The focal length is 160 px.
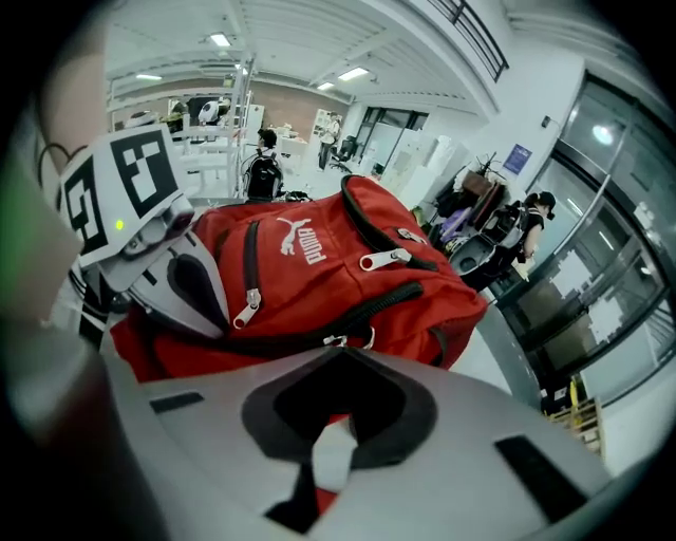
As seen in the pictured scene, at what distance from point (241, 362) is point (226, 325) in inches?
1.55

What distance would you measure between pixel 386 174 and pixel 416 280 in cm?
372.9

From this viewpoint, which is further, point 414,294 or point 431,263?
point 431,263

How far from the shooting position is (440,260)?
0.565 feet

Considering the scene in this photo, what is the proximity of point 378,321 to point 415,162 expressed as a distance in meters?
3.298

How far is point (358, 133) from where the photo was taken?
15.140ft

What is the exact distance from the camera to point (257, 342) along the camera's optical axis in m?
0.127

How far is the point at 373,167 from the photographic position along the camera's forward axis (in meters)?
4.252

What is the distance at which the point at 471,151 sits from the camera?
184.6cm

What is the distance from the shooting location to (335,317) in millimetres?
135

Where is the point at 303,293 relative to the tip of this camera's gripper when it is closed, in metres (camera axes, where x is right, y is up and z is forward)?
(-0.032, 0.029, 0.044)

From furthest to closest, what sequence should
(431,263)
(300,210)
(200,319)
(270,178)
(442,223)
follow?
(442,223)
(270,178)
(300,210)
(431,263)
(200,319)

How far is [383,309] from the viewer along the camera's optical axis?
0.138 m

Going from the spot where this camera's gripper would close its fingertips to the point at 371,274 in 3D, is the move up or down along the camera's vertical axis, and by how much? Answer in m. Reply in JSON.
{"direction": "up", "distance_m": 0.048}

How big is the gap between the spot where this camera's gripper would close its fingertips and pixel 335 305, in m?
0.035

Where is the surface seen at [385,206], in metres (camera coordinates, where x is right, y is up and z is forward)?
(0.056, 0.085, 0.205)

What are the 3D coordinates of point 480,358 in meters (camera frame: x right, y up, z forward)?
(0.298, -0.197, 0.256)

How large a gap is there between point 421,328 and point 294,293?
12.4 centimetres

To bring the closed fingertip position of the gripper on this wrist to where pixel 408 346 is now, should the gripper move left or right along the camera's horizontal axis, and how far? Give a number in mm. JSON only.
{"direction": "right", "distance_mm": 64}

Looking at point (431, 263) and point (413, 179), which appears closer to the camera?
point (431, 263)

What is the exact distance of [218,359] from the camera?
119 millimetres

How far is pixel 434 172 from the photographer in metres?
2.188

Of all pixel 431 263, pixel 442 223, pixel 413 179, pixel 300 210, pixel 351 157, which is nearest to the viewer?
pixel 431 263

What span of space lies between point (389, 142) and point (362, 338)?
522.3 cm

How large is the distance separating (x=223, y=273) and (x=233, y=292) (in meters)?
0.031

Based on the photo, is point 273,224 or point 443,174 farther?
point 443,174

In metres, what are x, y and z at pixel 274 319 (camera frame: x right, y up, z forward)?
(-0.066, -0.048, 0.139)
